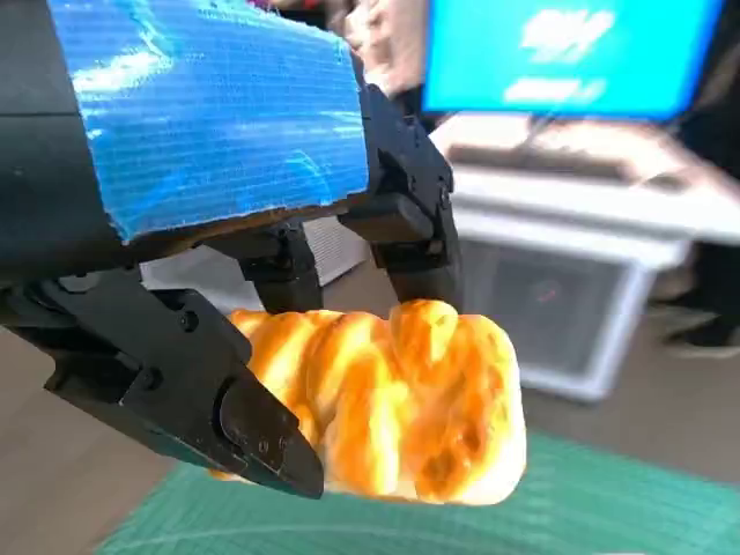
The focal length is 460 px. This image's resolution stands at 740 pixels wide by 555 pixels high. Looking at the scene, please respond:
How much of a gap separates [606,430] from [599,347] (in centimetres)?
28.7

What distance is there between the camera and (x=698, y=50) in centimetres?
76.9

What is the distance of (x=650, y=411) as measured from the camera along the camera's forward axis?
146.4 centimetres

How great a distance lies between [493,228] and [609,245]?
241 mm

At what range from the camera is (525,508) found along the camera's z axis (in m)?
0.325

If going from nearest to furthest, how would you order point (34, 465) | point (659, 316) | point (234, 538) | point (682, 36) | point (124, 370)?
point (124, 370) < point (234, 538) < point (682, 36) < point (34, 465) < point (659, 316)

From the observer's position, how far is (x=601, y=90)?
842 mm

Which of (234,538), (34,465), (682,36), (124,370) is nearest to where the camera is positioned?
(124,370)

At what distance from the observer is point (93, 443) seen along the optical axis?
1226 mm

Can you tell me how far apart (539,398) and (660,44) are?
41.94 inches

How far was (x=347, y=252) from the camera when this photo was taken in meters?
1.932

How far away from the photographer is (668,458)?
4.228ft

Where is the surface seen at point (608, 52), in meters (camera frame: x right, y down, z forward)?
(0.432, -0.410, 0.808)

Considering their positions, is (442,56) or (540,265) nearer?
(442,56)

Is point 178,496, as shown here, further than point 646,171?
No

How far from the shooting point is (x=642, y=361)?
5.609 feet

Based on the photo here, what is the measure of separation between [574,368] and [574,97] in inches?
32.09

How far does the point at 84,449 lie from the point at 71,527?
8.78 inches

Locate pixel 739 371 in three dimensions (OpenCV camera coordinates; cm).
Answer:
(140.6, 34.7, 170.2)

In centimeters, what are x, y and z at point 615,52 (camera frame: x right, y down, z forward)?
(44.3, -40.9, 80.5)

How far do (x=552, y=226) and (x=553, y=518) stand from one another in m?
0.762

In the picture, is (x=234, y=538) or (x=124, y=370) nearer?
(x=124, y=370)

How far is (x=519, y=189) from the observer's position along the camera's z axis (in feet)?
3.125
